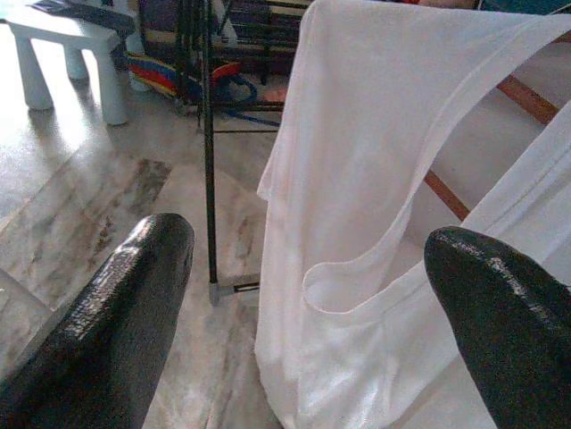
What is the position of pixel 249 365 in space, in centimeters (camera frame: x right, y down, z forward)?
(-7.9, 31.3, 74.5)

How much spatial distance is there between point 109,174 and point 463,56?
3.334 ft

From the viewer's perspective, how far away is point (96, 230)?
89.3cm

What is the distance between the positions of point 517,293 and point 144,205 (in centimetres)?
99.8

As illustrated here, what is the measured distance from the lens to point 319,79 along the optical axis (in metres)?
0.293

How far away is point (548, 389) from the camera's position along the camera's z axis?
61 mm

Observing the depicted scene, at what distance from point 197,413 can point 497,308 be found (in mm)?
702

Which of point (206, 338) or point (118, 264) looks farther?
point (206, 338)

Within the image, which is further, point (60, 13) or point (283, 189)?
point (60, 13)

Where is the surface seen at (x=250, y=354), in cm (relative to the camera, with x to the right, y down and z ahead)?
(-7.9, 29.5, 76.1)

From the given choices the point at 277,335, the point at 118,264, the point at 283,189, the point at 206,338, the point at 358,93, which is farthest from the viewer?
the point at 206,338

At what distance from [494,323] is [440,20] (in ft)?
0.675

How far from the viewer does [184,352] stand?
2.380 feet

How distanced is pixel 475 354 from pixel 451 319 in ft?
0.041

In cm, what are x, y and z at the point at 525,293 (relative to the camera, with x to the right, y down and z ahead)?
(4.5, 1.5, 6.9)

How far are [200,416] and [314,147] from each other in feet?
1.858

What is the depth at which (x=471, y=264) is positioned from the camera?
0.260ft

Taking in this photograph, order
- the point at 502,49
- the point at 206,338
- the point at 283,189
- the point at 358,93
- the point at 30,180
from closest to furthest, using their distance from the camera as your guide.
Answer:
the point at 502,49 → the point at 358,93 → the point at 283,189 → the point at 206,338 → the point at 30,180

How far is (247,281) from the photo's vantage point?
88.0 cm

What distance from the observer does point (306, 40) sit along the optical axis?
0.282 m

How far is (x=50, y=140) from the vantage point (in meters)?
1.078

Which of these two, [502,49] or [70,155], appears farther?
[70,155]

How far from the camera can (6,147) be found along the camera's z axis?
1.032 meters
